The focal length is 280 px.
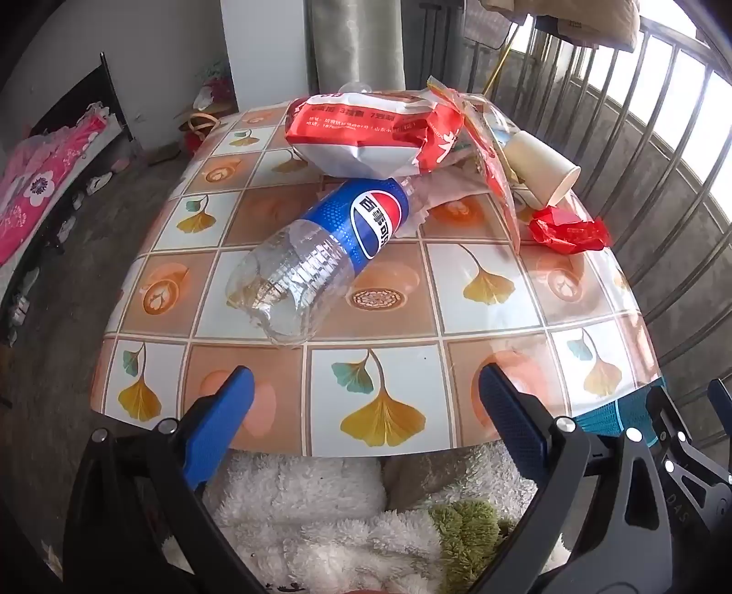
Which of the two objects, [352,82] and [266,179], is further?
[352,82]

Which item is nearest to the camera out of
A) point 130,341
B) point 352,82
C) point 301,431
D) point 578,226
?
point 301,431

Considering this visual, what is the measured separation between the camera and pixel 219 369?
6.92 inches

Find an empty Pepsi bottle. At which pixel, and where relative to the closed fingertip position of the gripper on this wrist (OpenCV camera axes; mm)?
[320,256], offset (-28, -56, 36)

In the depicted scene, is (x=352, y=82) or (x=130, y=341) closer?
(x=130, y=341)

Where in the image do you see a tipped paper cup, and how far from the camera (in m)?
(545, 169), 0.250 m

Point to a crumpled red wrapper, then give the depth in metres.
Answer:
[570,231], 0.238 metres

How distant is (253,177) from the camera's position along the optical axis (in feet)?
1.02

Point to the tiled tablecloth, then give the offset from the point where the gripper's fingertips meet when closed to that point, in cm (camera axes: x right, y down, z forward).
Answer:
[503,293], offset (11.6, -3.3, 8.9)

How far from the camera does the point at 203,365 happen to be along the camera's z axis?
177 millimetres

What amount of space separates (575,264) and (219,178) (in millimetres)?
440

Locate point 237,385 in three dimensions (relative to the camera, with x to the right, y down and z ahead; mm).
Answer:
(-49, 36, 94)

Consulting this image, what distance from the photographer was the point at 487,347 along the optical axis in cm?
19.2

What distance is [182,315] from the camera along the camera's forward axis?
0.20 meters

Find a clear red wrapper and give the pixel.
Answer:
(494, 160)

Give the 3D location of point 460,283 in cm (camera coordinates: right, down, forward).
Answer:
(7.7, -0.7, 22.5)

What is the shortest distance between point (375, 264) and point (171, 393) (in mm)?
195

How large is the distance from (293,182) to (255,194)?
0.05 m

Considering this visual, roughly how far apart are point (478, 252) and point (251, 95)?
3.386 ft

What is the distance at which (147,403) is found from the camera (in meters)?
0.15

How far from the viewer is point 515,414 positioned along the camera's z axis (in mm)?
74

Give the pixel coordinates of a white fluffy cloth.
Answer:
(320, 503)

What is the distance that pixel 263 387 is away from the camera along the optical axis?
17.2 cm
